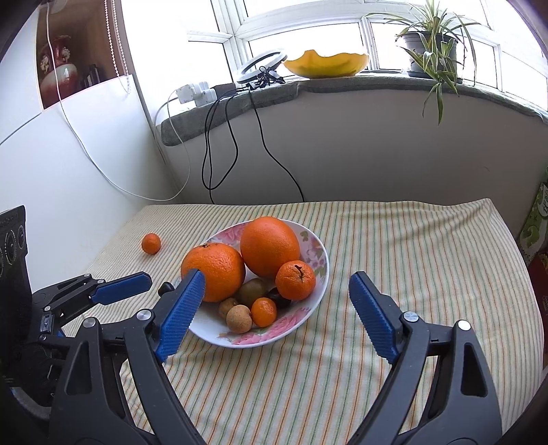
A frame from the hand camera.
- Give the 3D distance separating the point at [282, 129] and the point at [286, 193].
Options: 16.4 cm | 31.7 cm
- 16.4 cm
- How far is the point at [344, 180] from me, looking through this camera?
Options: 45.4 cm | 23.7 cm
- 45.4 cm
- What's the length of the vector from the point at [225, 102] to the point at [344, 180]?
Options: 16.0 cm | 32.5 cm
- 32.5 cm
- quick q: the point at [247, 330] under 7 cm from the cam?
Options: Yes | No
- No
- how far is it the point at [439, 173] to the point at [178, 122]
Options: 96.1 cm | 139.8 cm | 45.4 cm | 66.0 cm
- 66.0 cm
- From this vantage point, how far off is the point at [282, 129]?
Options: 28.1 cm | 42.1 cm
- 42.1 cm
